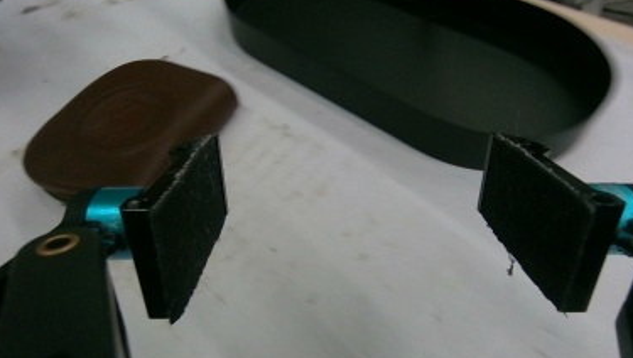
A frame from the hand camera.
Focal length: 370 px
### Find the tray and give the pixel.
(422, 61)

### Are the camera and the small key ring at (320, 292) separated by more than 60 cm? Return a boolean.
I can't answer that: there isn't a small key ring in the photo.

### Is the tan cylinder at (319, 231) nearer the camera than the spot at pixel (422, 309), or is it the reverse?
I can't see the tan cylinder here.

